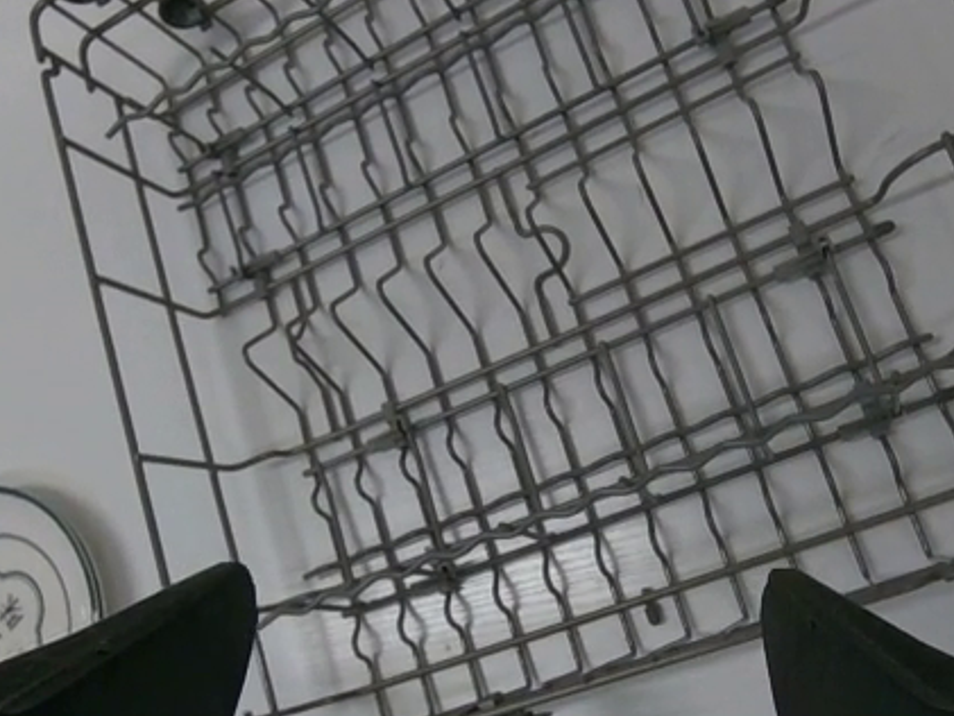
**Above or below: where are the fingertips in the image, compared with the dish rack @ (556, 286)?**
below

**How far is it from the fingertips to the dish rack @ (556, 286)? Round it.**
0.34 m

